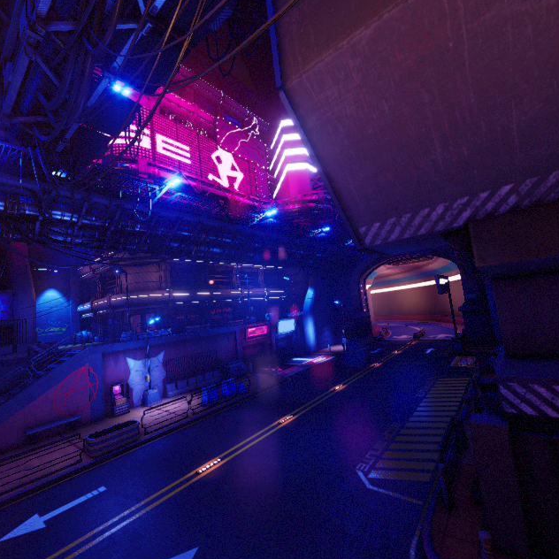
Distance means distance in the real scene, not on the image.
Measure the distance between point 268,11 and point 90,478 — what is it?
16932 millimetres

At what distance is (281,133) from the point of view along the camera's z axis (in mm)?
45743

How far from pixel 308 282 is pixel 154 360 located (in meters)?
26.1

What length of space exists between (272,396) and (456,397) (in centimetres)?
1123

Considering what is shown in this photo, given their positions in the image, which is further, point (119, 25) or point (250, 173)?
point (250, 173)

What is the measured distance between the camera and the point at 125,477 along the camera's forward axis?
37.1 ft

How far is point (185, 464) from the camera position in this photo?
38.6 feet

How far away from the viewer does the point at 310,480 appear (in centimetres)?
979

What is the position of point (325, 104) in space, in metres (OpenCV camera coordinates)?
(1.04, -4.01, 6.49)

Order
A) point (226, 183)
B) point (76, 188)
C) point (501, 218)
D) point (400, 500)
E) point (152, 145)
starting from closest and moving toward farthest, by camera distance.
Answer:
point (501, 218)
point (400, 500)
point (76, 188)
point (152, 145)
point (226, 183)

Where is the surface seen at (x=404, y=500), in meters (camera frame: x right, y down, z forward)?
(3.69, 6.51, 8.38)

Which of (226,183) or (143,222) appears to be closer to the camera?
(143,222)

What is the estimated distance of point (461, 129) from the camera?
589 cm

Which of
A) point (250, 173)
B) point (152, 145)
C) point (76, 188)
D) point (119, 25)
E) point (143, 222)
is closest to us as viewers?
point (119, 25)

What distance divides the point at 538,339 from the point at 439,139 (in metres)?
5.12

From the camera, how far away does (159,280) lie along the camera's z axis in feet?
96.4

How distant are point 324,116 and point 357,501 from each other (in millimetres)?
10773

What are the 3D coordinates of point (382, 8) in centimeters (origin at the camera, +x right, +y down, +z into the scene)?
(187, -493, 515)

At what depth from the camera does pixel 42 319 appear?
104 ft

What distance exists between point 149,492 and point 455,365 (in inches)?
892

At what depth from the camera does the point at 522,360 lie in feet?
22.0

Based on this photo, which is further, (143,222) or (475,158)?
(143,222)

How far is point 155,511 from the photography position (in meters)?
9.04
